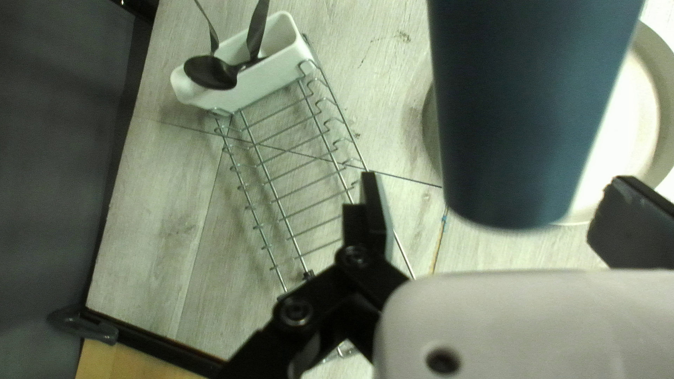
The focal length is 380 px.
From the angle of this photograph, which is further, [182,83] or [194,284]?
[194,284]

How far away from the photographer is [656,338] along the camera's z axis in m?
0.067

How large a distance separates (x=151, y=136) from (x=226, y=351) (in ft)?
1.073

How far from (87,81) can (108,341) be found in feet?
1.222

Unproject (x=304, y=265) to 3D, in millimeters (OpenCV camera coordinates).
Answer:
(-39, 99, 495)

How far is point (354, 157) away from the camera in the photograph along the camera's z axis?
1.602 ft

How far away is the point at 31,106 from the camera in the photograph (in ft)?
1.558

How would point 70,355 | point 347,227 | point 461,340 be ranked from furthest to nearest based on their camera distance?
point 70,355, point 347,227, point 461,340

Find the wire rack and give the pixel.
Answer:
[273,193]

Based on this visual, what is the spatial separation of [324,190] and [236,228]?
0.448 feet

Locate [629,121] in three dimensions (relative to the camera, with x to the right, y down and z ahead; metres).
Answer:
(0.328, -0.075, 0.419)

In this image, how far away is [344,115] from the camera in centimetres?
49.3

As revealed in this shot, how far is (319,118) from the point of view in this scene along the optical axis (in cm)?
50.0

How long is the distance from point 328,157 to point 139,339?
14.83 inches

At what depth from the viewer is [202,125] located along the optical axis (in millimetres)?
541

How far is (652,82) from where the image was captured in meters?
0.414

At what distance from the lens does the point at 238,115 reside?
0.528 meters

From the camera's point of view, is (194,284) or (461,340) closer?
(461,340)
